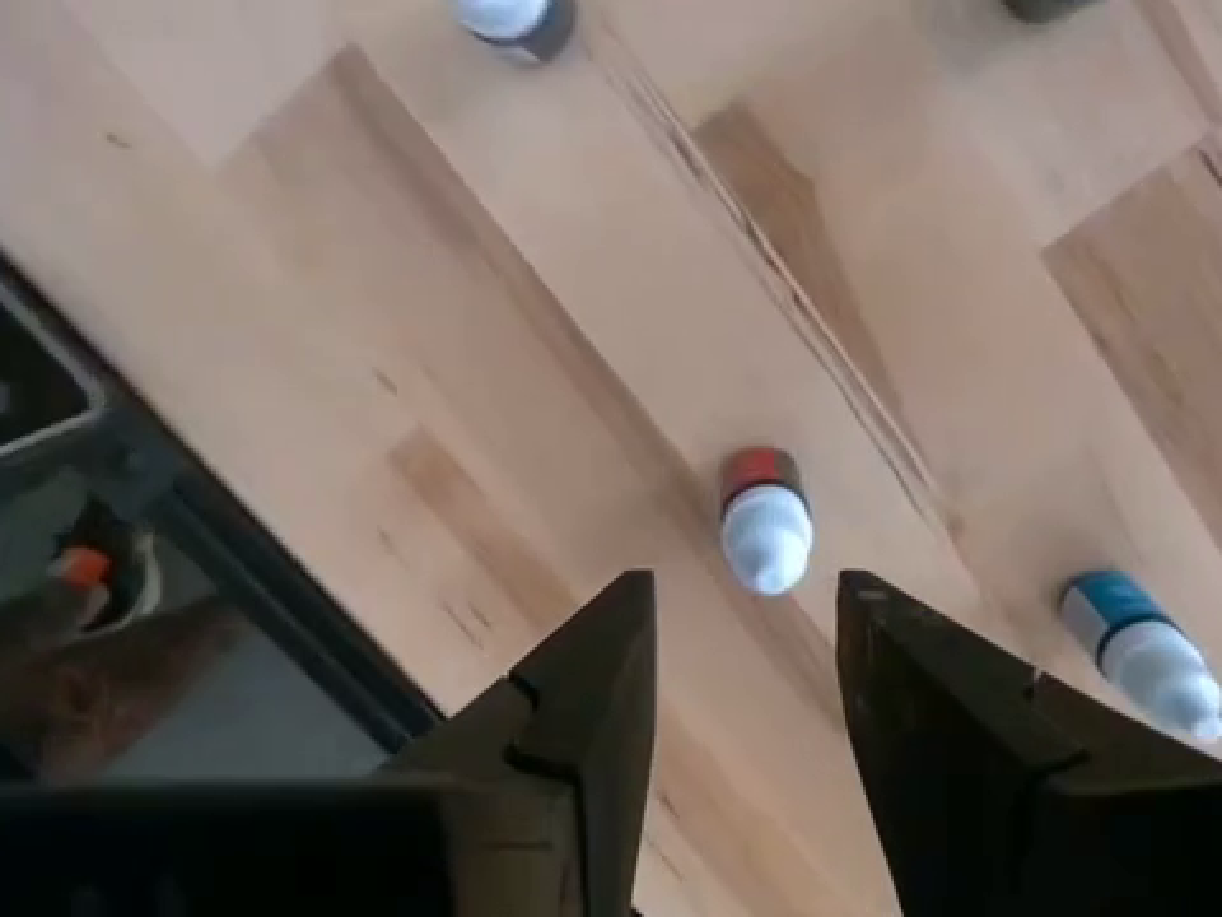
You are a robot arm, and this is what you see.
Q: would the white cap seen at (767, 518) be more than 3 cm across
A: nope
Q: Determine whether the white-capped bottle seen at (1146, 653) is narrower than 4 cm.
A: yep
Q: I want to know how far the white-capped bottle seen at (1146, 653) is from the camera. No need to be exact.
A: The camera's distance to the white-capped bottle seen at (1146, 653) comes out to 17 cm.
